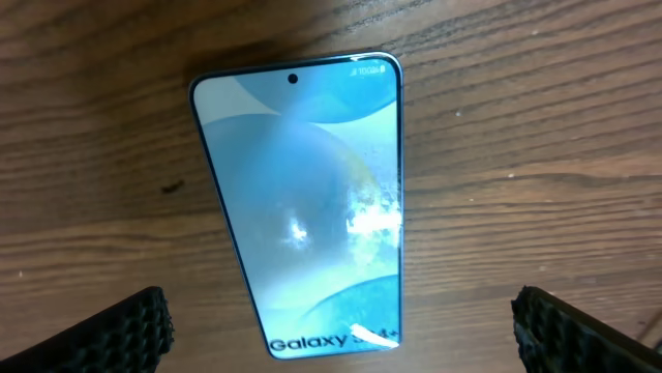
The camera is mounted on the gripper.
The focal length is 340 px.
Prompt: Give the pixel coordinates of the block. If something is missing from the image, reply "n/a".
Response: n/a

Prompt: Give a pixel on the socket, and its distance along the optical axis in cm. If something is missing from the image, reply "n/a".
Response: n/a

